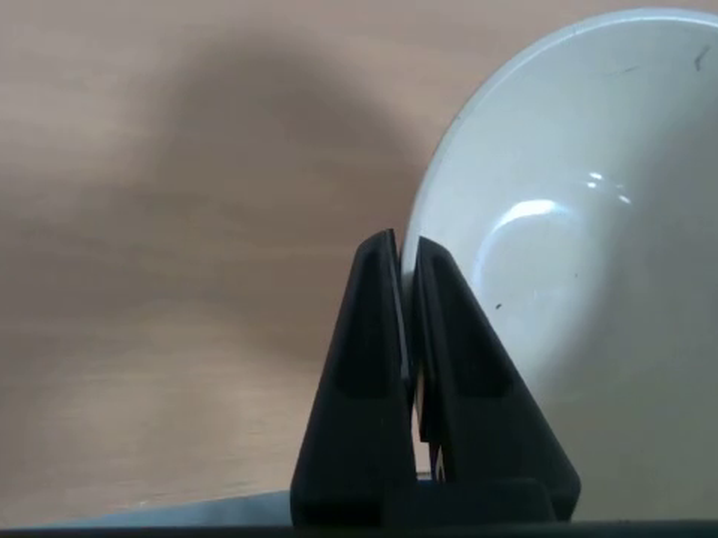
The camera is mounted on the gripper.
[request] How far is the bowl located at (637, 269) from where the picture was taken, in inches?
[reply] 6.3
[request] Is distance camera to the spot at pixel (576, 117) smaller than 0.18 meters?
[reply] yes
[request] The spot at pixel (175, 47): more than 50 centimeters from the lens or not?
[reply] no
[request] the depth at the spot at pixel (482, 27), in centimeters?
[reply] 29.6
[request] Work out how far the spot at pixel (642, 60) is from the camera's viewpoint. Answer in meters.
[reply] 0.124
